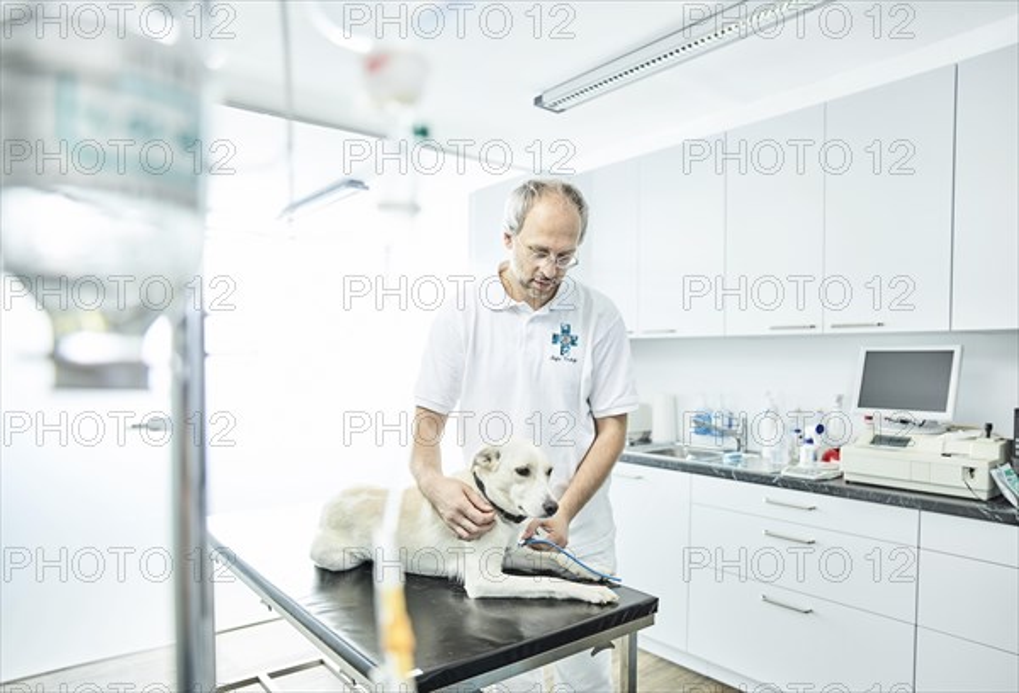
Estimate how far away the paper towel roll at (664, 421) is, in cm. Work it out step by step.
Edge pixels: (664, 393), (664, 443)
True span ≈ 26.0 cm
Apparent span = 443 - 393 = 50 px
Focal length ≈ 670 px
Depth = focal length · true span / apparent span = 670 · 26.0 / 50 = 348.4 cm
